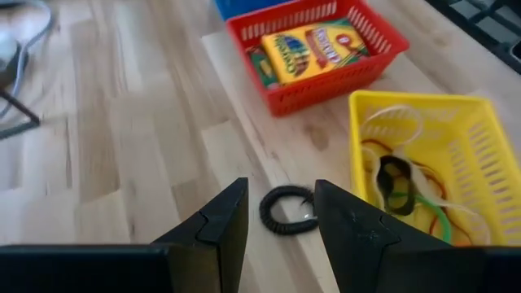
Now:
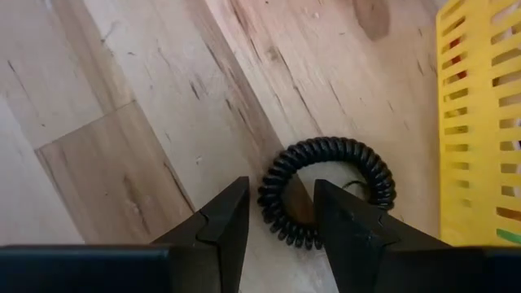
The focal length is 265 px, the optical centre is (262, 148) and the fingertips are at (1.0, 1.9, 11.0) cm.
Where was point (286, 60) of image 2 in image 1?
[279, 158]
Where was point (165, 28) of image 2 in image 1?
[229, 145]
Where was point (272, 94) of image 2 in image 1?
[272, 171]
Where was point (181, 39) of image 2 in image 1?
[235, 149]
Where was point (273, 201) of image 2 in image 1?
[265, 212]
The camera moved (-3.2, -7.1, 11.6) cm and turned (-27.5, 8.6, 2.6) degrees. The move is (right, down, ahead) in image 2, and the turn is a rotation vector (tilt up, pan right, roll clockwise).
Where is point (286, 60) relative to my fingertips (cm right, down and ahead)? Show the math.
In image 1: (279, 158)
Lens distortion: small
With the camera's turn undone = (279, 158) rotated by (27.5, -8.6, -2.6) degrees = (235, 22)
Disparity in x = 235 - 286 = -51 px
Pixels from centre = 235 - 262 = -27 px
Depth = (focal length * move right - pixels from centre * move ahead) / disparity = (265 * (-3.2) - (-27) * 11.6) / (-51) = (-848 - (-313.2)) / (-51) = -534.8 / (-51) = 10.5 cm
Right of the camera = (x - centre x) * depth / focal length = (286 - 262) * 10.5 / 265 = 1.0 cm
Down from the camera = (y - centre y) * depth / focal length = (60 - 148) * 10.5 / 265 = -3.5 cm
Offset = (right, down, depth) - fingertips = (1.0, -3.5, 10.5) - (1.0, 1.9, 11.0) = (0.0, -5.4, -0.5) cm
If I closed now, would that point be between the fingertips? no
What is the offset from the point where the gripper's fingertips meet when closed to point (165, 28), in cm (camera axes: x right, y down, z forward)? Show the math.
In image 1: (229, 145)
Lens distortion: small
With the camera's turn undone = (229, 145) rotated by (27.5, -8.6, -2.6) degrees = (176, 6)
Disparity in y = 6 - 28 = -22 px
Pixels from centre = 6 - 148 = -142 px
Depth = (focal length * move down - pixels from centre * move ahead) / disparity = (265 * (-7.1) - (-142) * 11.6) / (-22) = (-1881.5 - (-1647.2)) / (-22) = -234.3 / (-22) = 10.7 cm
Right of the camera = (x - centre x) * depth / focal length = (165 - 262) * 10.7 / 265 = -3.9 cm
Down from the camera = (y - centre y) * depth / focal length = (28 - 148) * 10.7 / 265 = -4.8 cm
Offset = (right, down, depth) - fingertips = (-3.9, -4.8, 10.7) - (1.0, 1.9, 11.0) = (-4.9, -6.7, -0.3) cm
If I closed now, would that point be between the fingertips? no
